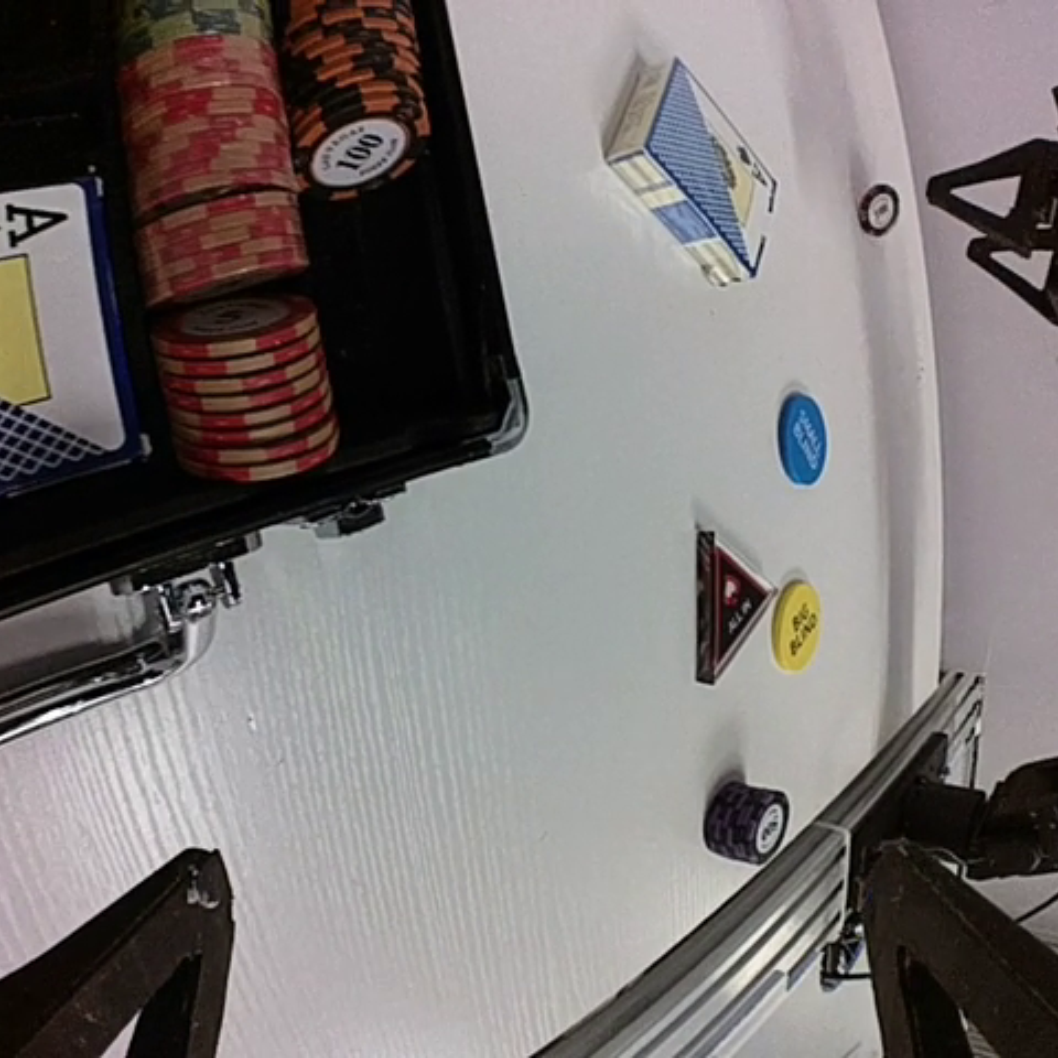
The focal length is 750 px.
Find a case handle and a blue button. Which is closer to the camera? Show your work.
Case handle: at (184, 605), depth ≈ 14.8 cm
Blue button: at (801, 417), depth ≈ 39.6 cm
Comparison: 14.8 < 39.6
Closer: case handle
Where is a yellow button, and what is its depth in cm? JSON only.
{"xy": [801, 607], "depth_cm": 40.0}
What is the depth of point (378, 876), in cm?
22.0
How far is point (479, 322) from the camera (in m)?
0.202
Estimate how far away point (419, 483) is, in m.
0.230
